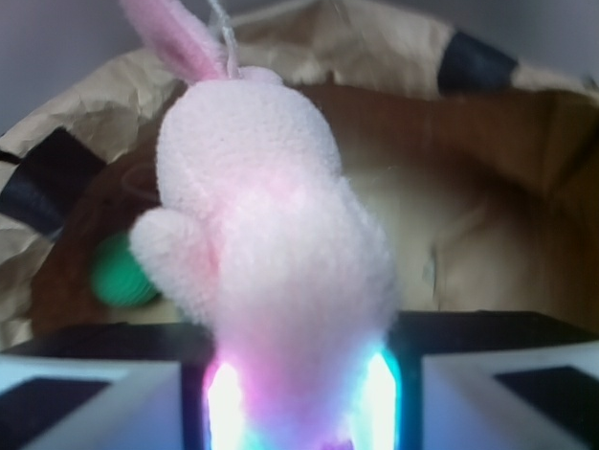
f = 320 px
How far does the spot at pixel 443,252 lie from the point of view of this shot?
16.4 cm
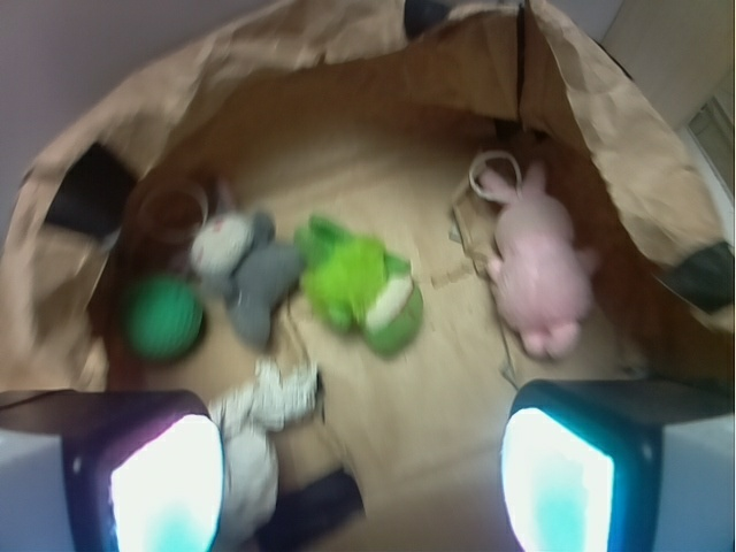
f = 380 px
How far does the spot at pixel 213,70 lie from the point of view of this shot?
15.4 cm
